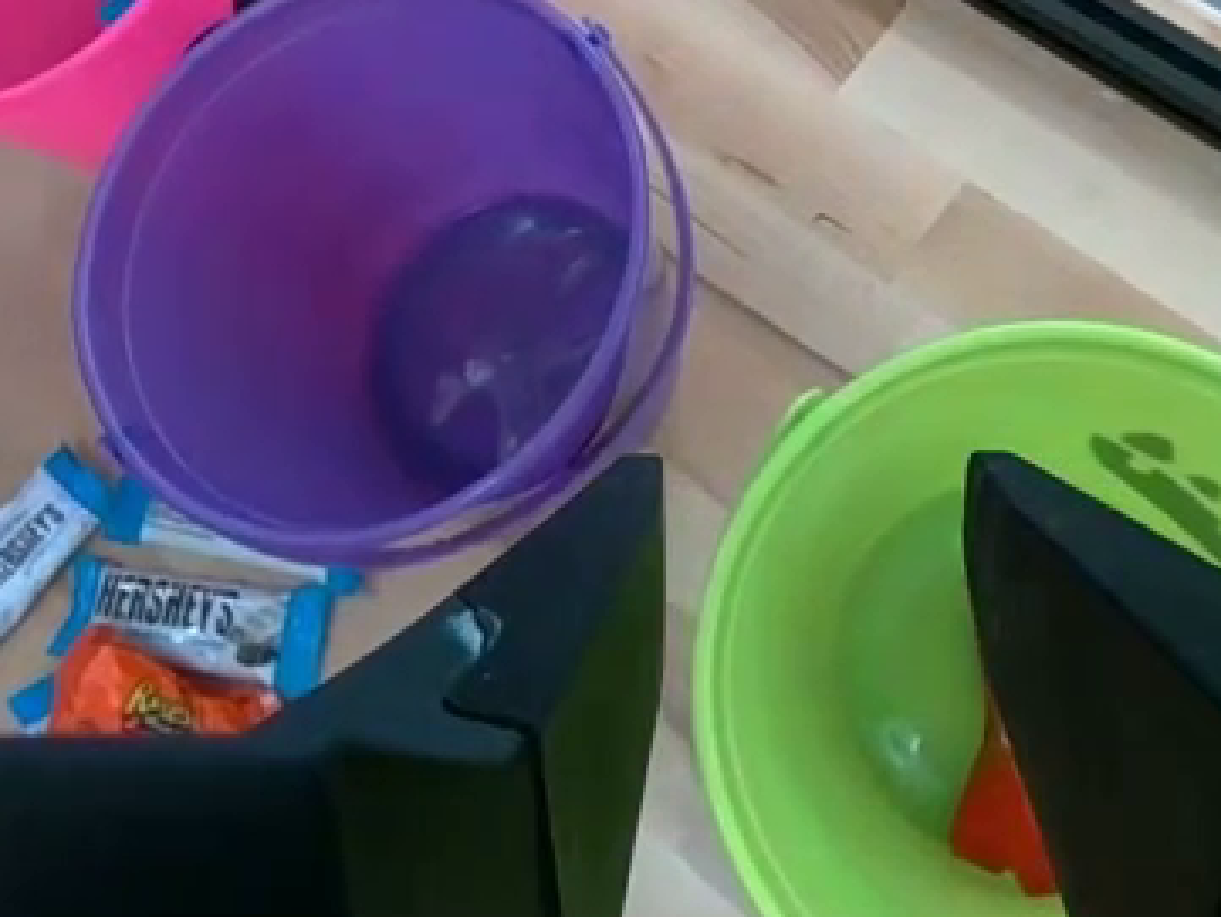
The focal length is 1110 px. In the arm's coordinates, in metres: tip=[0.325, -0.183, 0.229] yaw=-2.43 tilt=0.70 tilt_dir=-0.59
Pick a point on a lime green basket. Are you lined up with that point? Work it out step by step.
Lime green basket: pixel (887, 583)
Going straight down, the gripper lands at: (942, 628)
Offset right in the picture ≈ -0.015 m
Offset up in the picture ≈ 0.013 m
Picture right, in the arm's axes = (cos(yaw), sin(yaw)) = (cos(-2.43), sin(-2.43)) = (-0.757, -0.653)
Picture up, in the arm's axes = (-sin(yaw), cos(yaw)) = (0.653, -0.757)
Move = offset right × picture right + offset up × picture up = -0.015 × (-0.757, -0.653) + 0.013 × (0.653, -0.757) = (0.020, 0.000) m
New position = tip + move = (0.325, -0.183) + (0.020, 0.000) = (0.345, -0.183) m
Length of the move = √(0.020² + 0.000²) = 0.02000 m
Lined up (within 0.02 m)? 0.02000 ≥ 0.02, so no
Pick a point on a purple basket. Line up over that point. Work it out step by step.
Purple basket: pixel (377, 231)
Going straight down, the gripper lands at: (942, 628)
Offset right in the picture ≈ -0.172 m
Offset up in the picture ≈ 0.123 m
Picture right, in the arm's axes = (cos(yaw), sin(yaw)) = (cos(-2.43), sin(-2.43)) = (-0.757, -0.653)
Picture up, in the arm's axes = (-sin(yaw), cos(yaw)) = (0.653, -0.757)
Move = offset right × picture right + offset up × picture up = -0.172 × (-0.757, -0.653) + 0.123 × (0.653, -0.757) = (0.211, 0.019) m
New position = tip + move = (0.325, -0.183) + (0.211, 0.019) = (0.536, -0.164) m
Length of the move = √(0.211² + 0.019²) = 0.212 m
Lined up already (within 0.02 m)? 0.212 ≥ 0.02, so no
